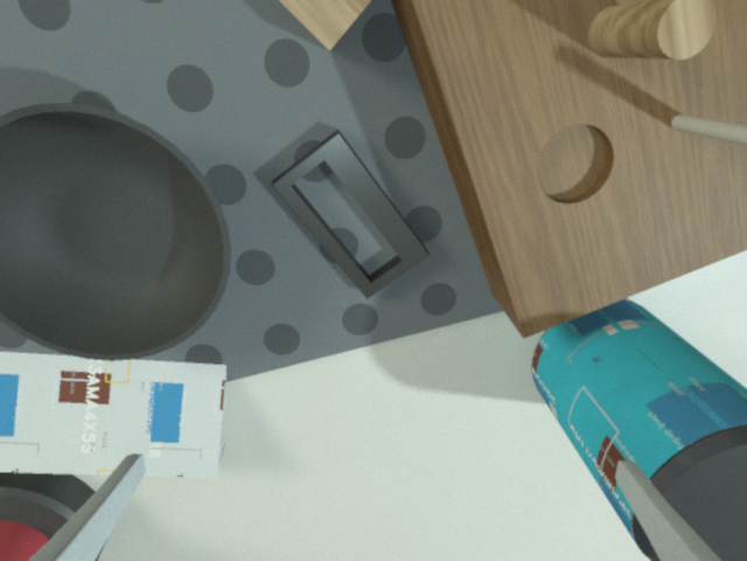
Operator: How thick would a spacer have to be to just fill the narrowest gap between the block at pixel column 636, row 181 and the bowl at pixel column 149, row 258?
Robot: 9 cm
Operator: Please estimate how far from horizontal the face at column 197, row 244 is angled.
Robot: 41°
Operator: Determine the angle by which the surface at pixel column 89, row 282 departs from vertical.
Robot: 62°
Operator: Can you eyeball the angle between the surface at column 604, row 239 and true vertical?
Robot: 90°
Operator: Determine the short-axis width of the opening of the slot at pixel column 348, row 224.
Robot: 2 cm
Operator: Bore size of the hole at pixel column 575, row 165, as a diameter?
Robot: 3 cm
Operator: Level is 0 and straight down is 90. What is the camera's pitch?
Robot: 66°
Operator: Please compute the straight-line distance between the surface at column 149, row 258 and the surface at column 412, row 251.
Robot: 12 cm
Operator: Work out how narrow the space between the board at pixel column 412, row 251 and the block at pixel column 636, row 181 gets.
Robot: 2 cm
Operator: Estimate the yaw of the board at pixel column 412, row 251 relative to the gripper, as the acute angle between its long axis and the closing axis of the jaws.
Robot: 54°
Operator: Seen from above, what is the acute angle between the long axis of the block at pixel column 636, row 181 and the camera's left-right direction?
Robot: 68°
